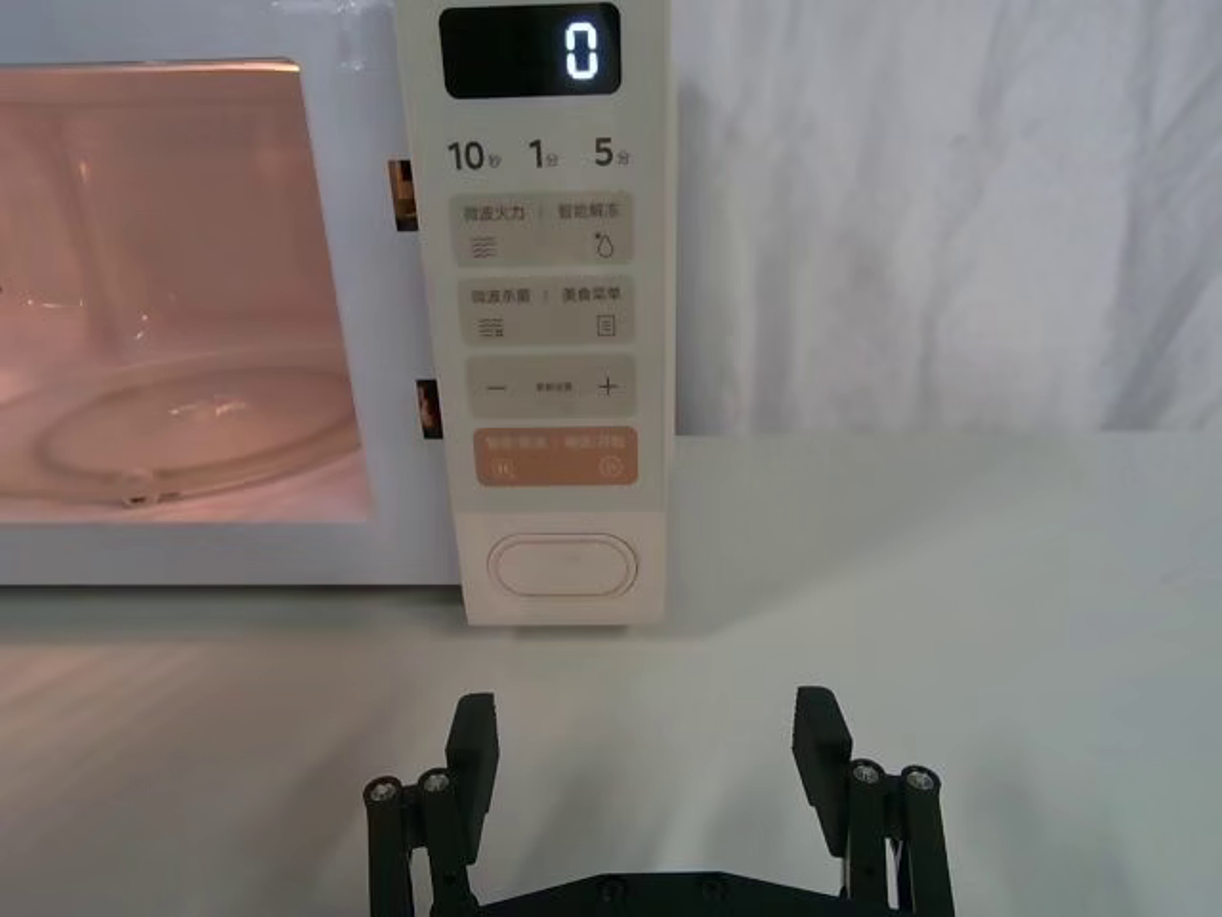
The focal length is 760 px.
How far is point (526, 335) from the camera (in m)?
0.256
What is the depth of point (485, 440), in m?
0.272
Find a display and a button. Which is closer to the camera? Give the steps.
Display: at (506, 52), depth ~ 22.1 cm
Button: at (527, 564), depth ~ 29.4 cm
Comparison: 22.1 < 29.4
Answer: display
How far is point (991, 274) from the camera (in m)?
0.553
